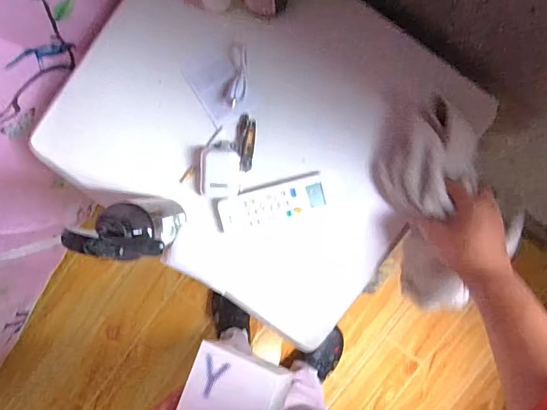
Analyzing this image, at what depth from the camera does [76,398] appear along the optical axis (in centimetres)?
104.2

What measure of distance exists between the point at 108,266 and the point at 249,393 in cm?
71.4

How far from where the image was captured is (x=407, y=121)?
0.438 metres

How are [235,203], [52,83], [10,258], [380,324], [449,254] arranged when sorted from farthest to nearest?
[380,324], [10,258], [52,83], [235,203], [449,254]

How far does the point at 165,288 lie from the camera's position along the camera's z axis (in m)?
0.997

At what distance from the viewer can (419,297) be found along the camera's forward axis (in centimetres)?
49.0

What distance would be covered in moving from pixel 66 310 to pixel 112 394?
24.6 centimetres

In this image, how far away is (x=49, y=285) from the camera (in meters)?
1.008

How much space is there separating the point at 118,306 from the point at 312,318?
2.228 feet

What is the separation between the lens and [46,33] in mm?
481

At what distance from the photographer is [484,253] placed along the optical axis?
0.378 metres

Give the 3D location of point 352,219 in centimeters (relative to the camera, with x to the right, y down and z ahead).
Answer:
(9.6, 1.7, 48.8)

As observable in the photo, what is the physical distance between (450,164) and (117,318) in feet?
2.925

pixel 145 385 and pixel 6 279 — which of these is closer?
pixel 6 279

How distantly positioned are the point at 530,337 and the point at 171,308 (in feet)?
2.720

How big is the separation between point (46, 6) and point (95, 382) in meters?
0.923

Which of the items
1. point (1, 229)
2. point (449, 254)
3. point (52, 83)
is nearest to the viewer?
point (449, 254)

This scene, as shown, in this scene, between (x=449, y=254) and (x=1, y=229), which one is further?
(x=1, y=229)

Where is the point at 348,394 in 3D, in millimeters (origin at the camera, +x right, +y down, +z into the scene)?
(186, 470, 1004)

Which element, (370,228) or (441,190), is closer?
(441,190)

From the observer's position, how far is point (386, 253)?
0.494 m

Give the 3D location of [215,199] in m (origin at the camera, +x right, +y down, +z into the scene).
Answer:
(-0.070, -0.006, 0.484)

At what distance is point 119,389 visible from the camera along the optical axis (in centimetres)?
103.5
